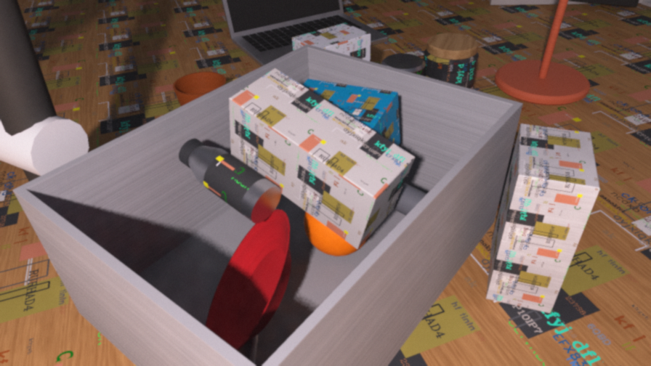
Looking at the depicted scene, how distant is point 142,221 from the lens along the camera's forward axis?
538mm

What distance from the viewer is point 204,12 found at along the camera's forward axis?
1.318 meters

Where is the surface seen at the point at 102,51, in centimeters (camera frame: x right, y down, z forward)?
(-51.8, -30.6, 112.1)

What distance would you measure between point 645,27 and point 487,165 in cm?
93.6

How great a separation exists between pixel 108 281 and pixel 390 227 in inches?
13.67

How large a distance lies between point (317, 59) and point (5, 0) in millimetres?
362

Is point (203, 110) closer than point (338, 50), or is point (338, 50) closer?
point (203, 110)

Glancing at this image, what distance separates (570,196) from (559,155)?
46 millimetres

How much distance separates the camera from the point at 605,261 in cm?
55.9

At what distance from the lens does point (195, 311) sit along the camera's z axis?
517mm

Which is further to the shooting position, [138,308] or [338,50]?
[338,50]

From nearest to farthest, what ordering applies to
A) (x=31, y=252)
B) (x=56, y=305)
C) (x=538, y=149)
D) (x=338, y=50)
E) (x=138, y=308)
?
(x=138, y=308), (x=538, y=149), (x=56, y=305), (x=31, y=252), (x=338, y=50)

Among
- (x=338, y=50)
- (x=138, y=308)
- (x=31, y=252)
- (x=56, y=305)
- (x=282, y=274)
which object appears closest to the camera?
(x=138, y=308)

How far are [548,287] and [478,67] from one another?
0.611 metres

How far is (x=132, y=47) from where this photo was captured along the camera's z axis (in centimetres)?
113.3

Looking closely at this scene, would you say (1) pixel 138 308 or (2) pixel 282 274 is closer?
(1) pixel 138 308

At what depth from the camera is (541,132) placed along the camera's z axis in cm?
47.4

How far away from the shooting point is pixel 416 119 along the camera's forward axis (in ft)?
1.980

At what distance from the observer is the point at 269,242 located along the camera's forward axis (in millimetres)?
504

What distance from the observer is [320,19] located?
47.53 inches

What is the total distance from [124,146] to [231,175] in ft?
0.377

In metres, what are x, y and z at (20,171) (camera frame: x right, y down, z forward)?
(-0.468, -0.017, 0.741)

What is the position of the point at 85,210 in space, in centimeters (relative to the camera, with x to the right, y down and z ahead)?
(-23.7, 2.7, 47.7)
